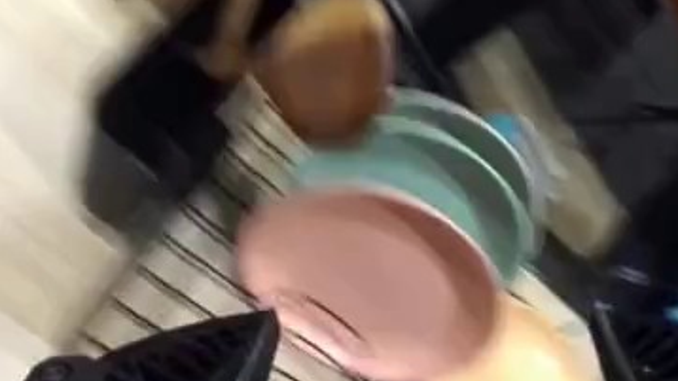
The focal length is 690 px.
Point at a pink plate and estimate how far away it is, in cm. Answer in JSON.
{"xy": [368, 272], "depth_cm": 45.9}
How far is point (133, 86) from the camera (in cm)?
37.0
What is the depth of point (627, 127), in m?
2.519
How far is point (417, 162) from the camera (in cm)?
46.5
